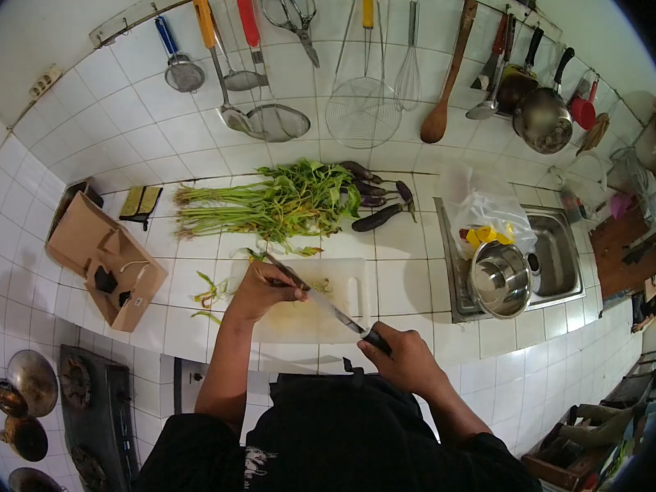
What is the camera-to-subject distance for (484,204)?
1.887 feet

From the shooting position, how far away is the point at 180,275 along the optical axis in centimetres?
67.9

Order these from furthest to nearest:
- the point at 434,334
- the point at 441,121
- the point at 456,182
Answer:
1. the point at 456,182
2. the point at 434,334
3. the point at 441,121

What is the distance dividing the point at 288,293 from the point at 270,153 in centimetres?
52.8

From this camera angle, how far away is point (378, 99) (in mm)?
534

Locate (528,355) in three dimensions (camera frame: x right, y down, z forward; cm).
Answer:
(150.1, 80.5, 129.3)

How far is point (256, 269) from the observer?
14.47 inches

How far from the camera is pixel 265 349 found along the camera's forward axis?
60.2cm

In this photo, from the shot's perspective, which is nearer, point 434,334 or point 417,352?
point 417,352

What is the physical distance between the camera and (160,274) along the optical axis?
65.9 centimetres

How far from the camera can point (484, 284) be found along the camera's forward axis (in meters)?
0.671

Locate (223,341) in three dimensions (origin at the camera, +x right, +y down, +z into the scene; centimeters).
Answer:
(-16.4, 15.3, 36.0)

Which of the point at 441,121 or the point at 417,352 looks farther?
the point at 441,121

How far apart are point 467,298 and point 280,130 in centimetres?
69.4

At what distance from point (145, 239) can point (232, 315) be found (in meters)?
0.625

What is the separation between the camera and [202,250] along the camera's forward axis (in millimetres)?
712

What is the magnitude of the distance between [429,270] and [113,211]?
1.287 metres

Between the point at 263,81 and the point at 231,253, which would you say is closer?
the point at 263,81

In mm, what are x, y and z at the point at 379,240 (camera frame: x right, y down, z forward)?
(150, -17, 721)

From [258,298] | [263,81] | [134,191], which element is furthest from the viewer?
[134,191]

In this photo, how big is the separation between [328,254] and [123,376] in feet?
3.101

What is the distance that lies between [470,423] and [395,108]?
652 mm

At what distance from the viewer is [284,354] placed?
1.972 ft
